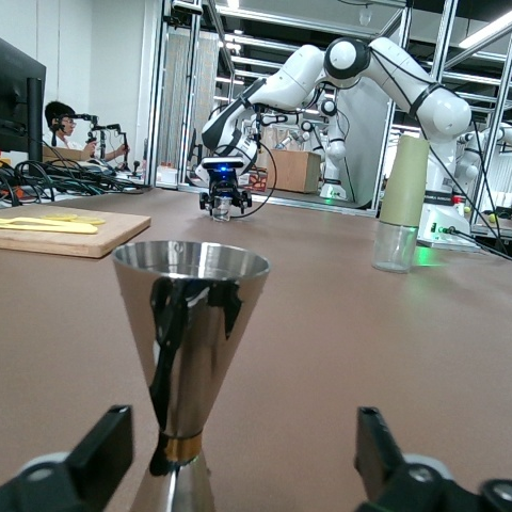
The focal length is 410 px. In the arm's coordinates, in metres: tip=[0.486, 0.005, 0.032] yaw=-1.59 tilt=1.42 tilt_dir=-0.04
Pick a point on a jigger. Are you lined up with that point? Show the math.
Jigger: pixel (189, 292)
Spot straight below the gripper: (236, 511)
Gap right in the picture ≈ -0.018 m
Gap up in the picture ≈ -0.045 m (measured parallel to the ground, though from here the point appears above the landing spot)
Picture right, in the arm's axes = (cos(yaw), sin(yaw)) = (cos(-1.59), sin(-1.59)) = (-0.019, -1.000)
Picture up, in the arm's axes = (-sin(yaw), cos(yaw)) = (1.000, -0.019)
Move = gap right * picture right + gap up * picture up = -0.018 * (-0.019, -1.000) + (-0.045) * (1.000, -0.019) = (-0.045, 0.019) m
Target = tip + move = (0.486, 0.005) + (-0.045, 0.019) = (0.441, 0.024) m
Length of the move = sqrt((-0.045)^2 + 0.019^2) = 0.049 m
Lined up (within 0.02 m)? 0.049 >= 0.02, so no
